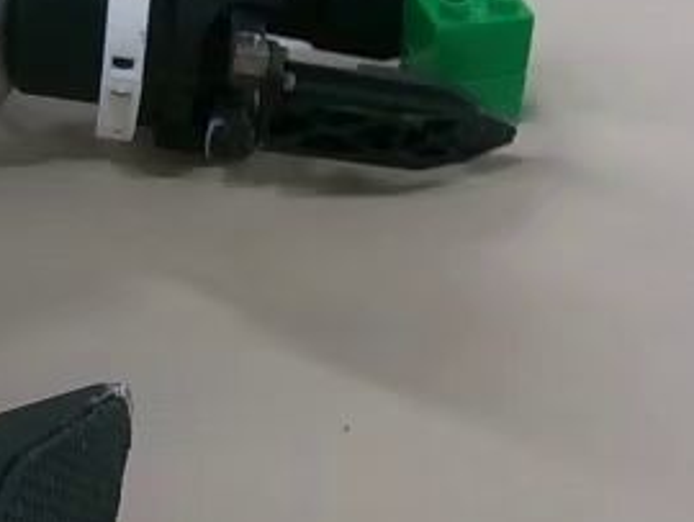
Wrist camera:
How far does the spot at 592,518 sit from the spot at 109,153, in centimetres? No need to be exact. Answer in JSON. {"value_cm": 17}
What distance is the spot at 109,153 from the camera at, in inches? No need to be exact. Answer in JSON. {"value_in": 11}
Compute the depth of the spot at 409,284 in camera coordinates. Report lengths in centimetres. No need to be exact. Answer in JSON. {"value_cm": 25}
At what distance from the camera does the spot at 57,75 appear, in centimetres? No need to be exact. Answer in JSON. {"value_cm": 27}
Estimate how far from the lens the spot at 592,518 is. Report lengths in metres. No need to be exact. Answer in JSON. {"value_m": 0.20}
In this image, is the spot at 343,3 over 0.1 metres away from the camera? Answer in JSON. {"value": true}
